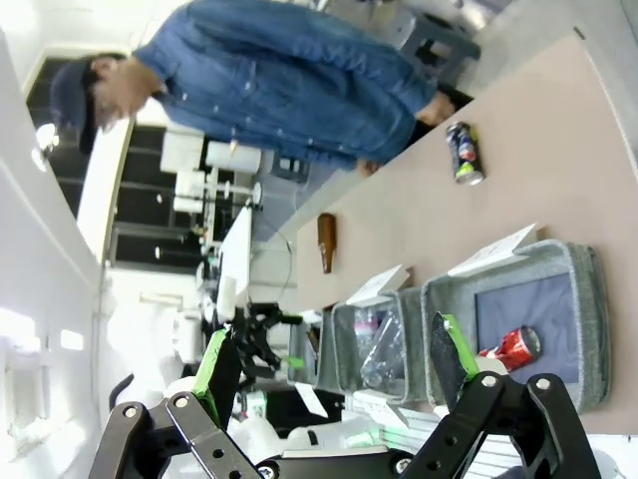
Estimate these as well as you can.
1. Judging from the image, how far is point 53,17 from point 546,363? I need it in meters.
5.98 meters.
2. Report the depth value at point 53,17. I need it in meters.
3.30 meters.
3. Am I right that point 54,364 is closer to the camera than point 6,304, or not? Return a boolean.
False
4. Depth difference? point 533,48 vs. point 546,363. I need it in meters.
0.81 meters.
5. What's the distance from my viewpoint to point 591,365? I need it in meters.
0.32 meters.
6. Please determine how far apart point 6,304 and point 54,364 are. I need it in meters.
1.29 meters.
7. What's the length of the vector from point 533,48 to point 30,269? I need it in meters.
3.75 meters.
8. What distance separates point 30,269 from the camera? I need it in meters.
2.38 meters.
